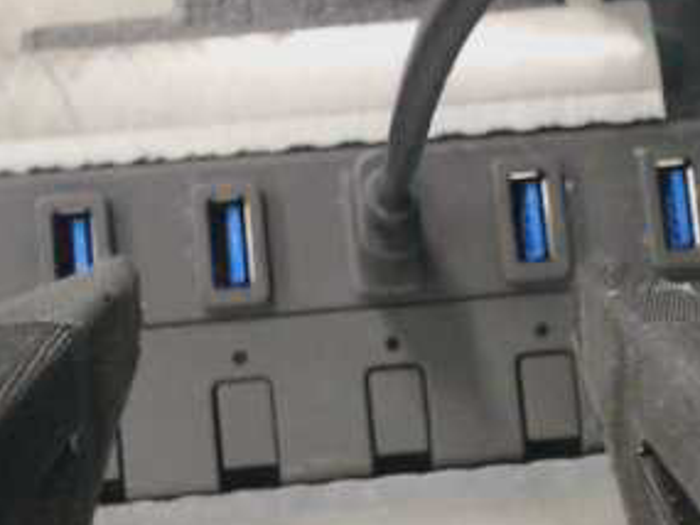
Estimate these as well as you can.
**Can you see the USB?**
yes

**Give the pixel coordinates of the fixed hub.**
(322, 352)

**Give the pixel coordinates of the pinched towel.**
The camera can't see the pinched towel from here.

